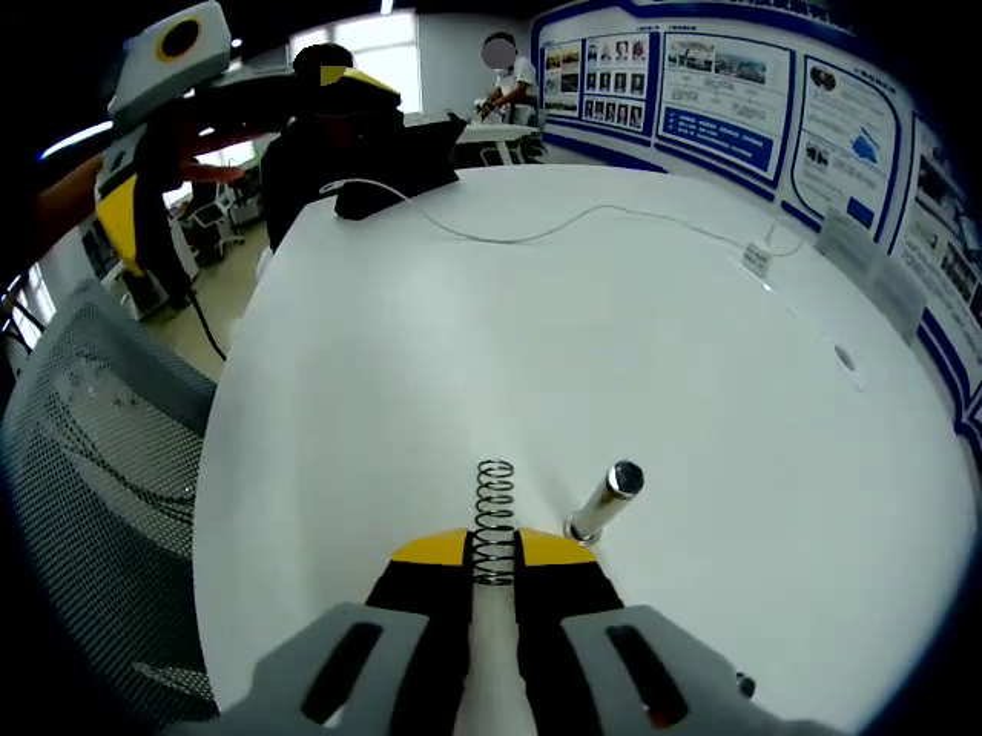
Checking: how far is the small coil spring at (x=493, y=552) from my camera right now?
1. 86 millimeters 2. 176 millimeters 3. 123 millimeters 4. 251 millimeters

3

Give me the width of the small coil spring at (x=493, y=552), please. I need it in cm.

1.7 centimeters

